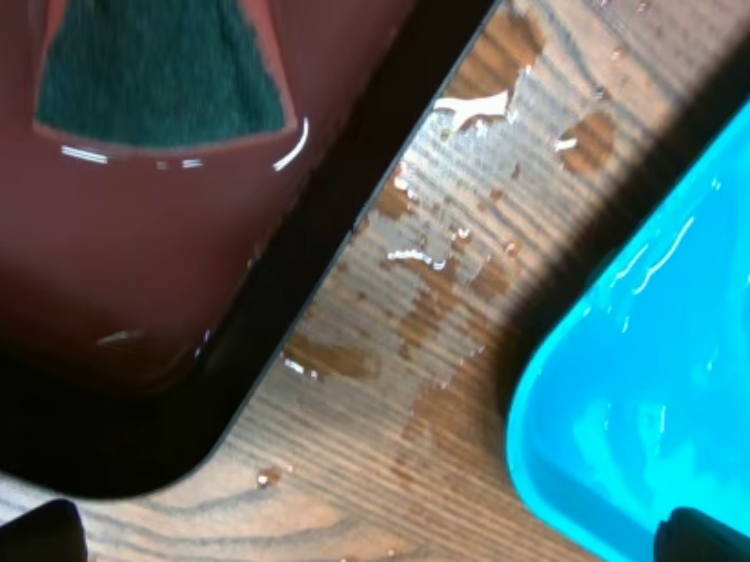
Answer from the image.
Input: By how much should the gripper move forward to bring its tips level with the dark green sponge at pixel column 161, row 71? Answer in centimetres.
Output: ~4.8 cm
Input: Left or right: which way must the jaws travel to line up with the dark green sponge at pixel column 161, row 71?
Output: left
